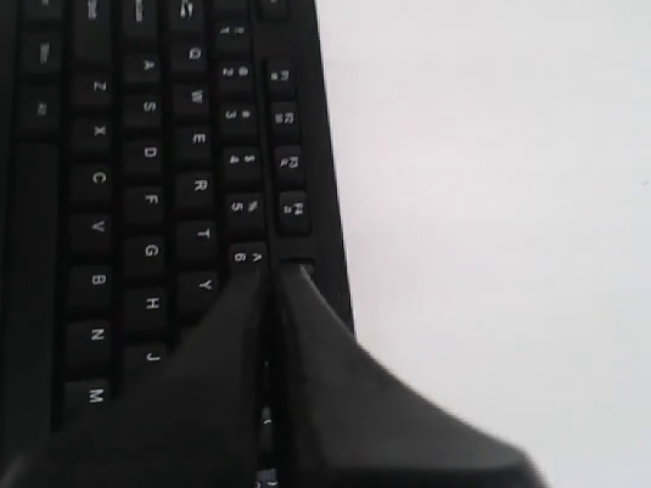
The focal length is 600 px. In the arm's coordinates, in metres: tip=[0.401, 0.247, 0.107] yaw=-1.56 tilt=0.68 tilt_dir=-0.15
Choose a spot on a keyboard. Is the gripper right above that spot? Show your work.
Keyboard: at (146, 156)
Spot straight below the gripper: (216, 352)
Gap right in the image ≈ -0.032 m
Gap up in the image ≈ 0.071 m
Image right, in the arm's axes = (cos(yaw), sin(yaw)) = (cos(-1.56), sin(-1.56)) = (0.011, -1.000)
Image up, in the arm's axes = (-sin(yaw), cos(yaw)) = (1.000, 0.011)
Move = gap right · image right + gap up · image up = -0.032 · (0.011, -1.000) + 0.071 · (1.000, 0.011) = (0.071, 0.033) m
Goal = tip + move = (0.401, 0.247) + (0.071, 0.033) = (0.472, 0.280) m
Length of the move = √(0.071² + 0.033²) = 0.078 m
Lined up (within 0.02 m)? 0.078 ≥ 0.02, so no
